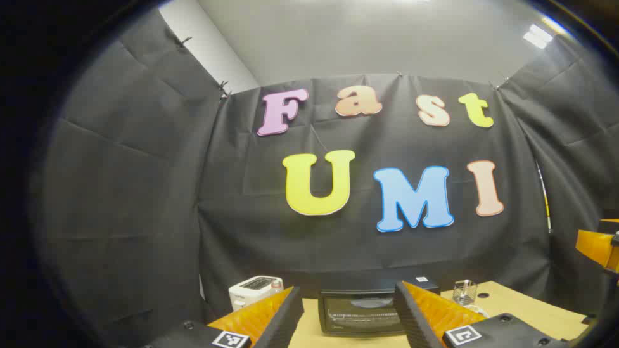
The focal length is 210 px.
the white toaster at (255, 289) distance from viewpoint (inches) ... 23.1
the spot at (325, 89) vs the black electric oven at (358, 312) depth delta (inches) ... 30.3
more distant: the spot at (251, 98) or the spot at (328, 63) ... spot at (328, 63)
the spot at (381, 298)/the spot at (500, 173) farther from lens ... spot at (500, 173)
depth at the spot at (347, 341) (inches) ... 16.6
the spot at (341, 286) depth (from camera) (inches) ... 21.0
